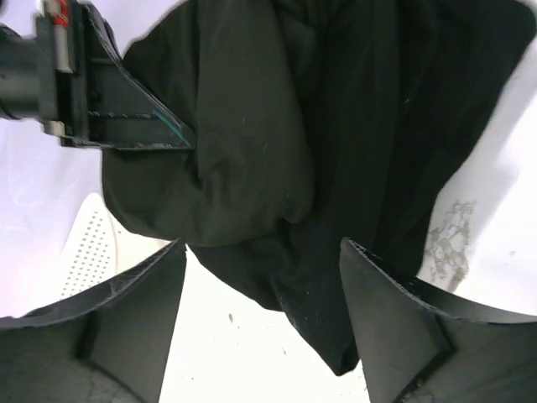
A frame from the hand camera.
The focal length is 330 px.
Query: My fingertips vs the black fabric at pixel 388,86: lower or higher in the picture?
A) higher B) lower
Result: B) lower
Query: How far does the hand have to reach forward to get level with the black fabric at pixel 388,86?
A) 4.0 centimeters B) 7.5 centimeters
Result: B) 7.5 centimeters
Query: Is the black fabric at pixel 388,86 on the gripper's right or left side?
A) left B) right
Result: B) right
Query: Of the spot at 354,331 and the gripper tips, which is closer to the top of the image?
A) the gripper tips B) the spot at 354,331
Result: A) the gripper tips
